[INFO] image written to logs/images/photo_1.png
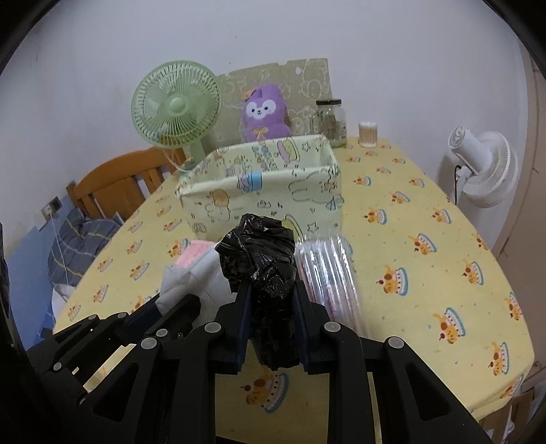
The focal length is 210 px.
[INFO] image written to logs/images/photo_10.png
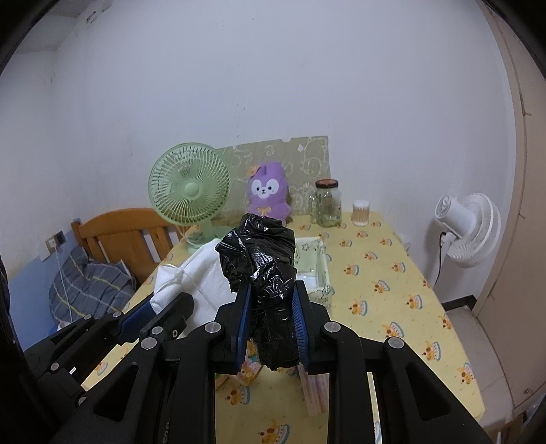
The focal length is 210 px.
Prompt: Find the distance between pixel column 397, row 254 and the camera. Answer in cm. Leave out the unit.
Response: 46.6

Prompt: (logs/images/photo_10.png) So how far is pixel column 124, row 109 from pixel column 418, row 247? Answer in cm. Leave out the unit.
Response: 142.0

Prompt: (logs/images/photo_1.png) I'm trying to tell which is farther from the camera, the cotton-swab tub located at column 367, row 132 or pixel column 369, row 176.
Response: cotton-swab tub located at column 367, row 132

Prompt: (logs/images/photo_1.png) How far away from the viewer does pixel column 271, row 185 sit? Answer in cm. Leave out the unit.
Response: 21.9

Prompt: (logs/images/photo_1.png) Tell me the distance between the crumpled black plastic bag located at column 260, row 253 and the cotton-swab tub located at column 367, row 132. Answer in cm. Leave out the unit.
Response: 54.9

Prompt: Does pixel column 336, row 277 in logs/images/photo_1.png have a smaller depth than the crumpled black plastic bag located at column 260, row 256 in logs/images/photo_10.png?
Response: no

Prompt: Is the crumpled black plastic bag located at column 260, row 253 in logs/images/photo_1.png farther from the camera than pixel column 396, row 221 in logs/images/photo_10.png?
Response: no

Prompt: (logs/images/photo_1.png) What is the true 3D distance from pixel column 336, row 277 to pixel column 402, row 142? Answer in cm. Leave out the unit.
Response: 69.5

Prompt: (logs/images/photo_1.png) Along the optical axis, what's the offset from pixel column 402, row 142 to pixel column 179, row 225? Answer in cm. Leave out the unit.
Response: -22.3

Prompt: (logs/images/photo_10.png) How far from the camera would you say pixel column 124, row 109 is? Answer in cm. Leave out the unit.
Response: 61.9

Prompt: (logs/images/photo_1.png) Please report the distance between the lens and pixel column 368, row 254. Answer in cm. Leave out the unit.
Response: 23.0

